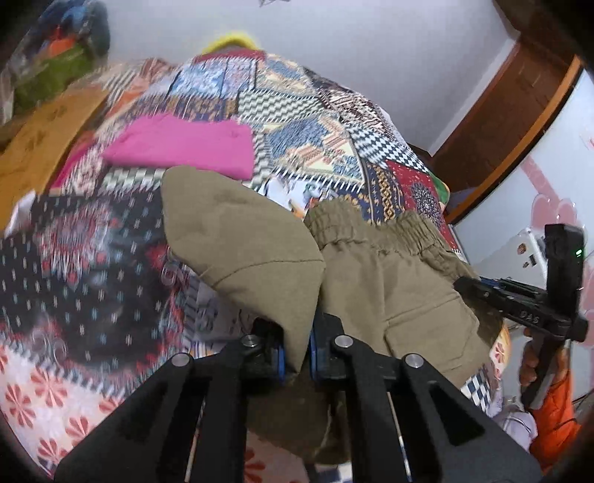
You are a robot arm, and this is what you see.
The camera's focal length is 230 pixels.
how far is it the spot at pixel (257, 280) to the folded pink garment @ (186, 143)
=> 312 millimetres
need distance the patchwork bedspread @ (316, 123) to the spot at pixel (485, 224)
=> 1335 millimetres
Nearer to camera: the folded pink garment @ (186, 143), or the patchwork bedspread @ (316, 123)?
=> the folded pink garment
